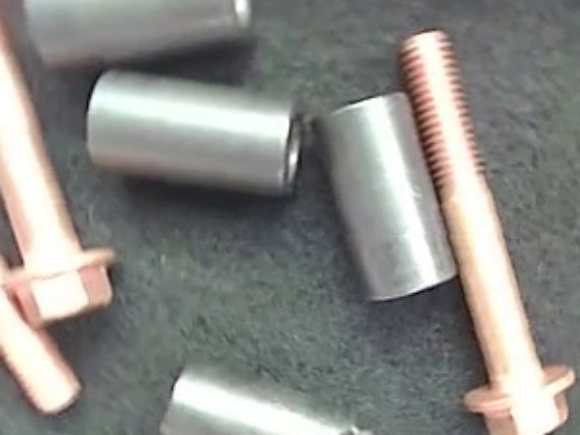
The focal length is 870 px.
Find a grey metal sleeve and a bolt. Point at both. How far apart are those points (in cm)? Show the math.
Grey metal sleeve: pixel (380, 178), depth: about 15.4 cm
Bolt: pixel (521, 405), depth: about 16.1 cm
Offset across the image: about 4.8 cm
Depth offset = 16.1 - 15.4 = 0.7 cm
Straight-line distance = sqrt(offset across the image^2 + depth offset^2) = sqrt(4.8^2 + 0.7^2) = 4.9 cm
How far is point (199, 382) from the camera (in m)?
0.166
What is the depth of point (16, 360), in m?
0.170
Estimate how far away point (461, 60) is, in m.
0.165
